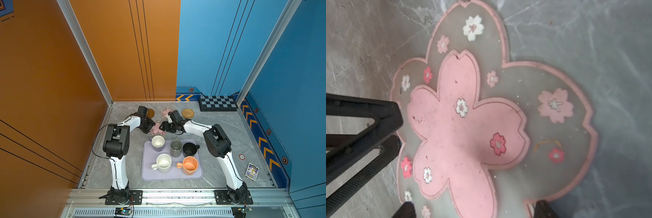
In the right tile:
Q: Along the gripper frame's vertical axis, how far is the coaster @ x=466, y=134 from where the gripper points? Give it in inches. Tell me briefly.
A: Roughly 0.5 inches up.
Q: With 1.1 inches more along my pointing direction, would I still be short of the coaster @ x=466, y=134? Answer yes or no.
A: yes
